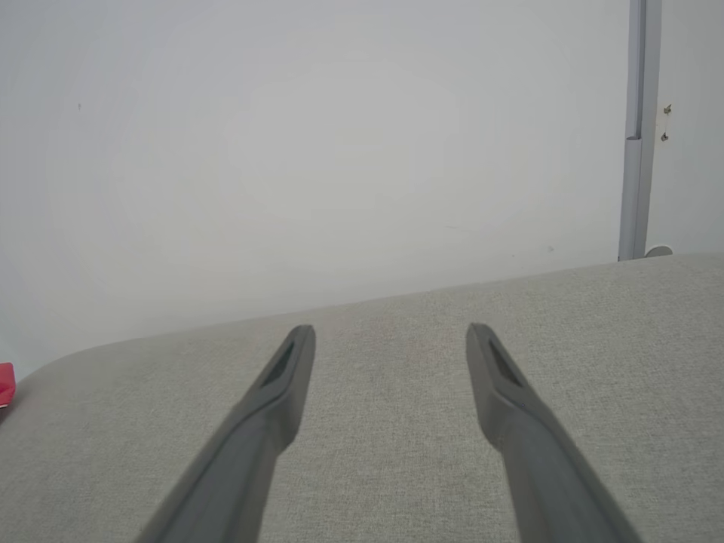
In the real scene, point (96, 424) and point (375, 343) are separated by 30.8 centimetres, point to point.
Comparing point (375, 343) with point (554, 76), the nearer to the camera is point (375, 343).
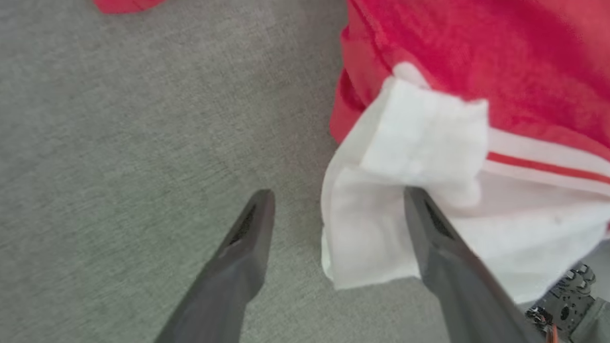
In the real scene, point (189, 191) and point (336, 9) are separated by 9.5 centimetres, point to point.
